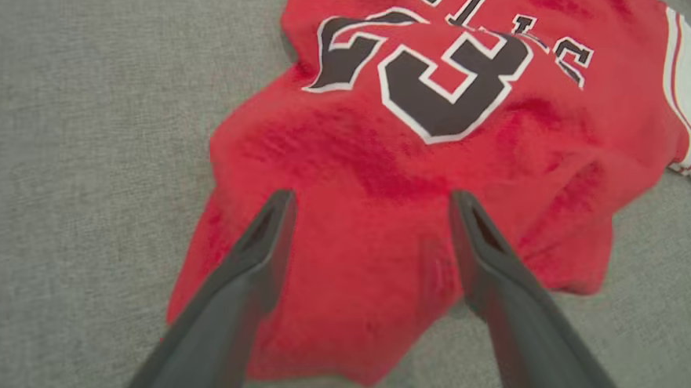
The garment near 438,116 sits 15 centimetres from the camera.
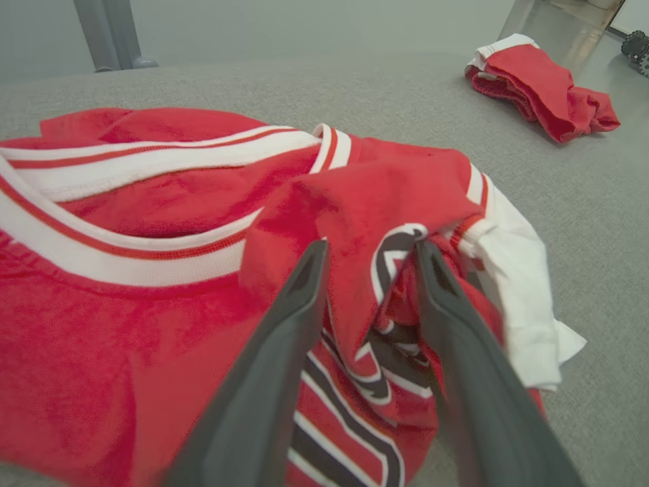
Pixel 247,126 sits 17 centimetres from the camera.
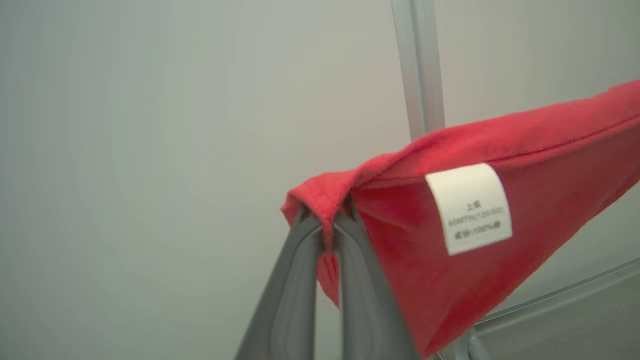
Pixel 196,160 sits 35 centimetres from the camera.
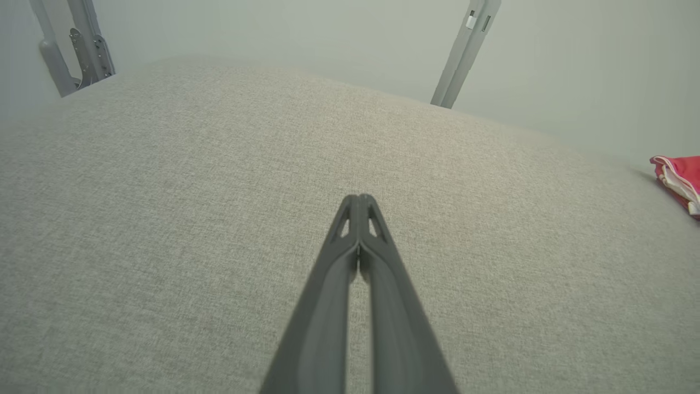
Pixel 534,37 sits 58 centimetres from the camera.
